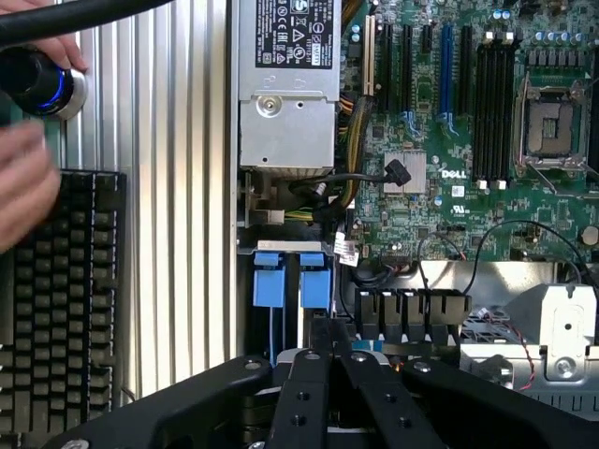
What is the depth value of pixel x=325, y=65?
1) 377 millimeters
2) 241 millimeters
2)
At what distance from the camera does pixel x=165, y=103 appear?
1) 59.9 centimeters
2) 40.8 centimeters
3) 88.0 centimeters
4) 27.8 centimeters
2)
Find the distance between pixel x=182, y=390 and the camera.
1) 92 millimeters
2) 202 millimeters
1)
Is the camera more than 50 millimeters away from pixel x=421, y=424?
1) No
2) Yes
2)
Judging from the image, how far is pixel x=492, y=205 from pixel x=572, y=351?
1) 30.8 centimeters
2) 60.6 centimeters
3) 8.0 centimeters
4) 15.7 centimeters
4)
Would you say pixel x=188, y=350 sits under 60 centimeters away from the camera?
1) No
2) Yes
2)
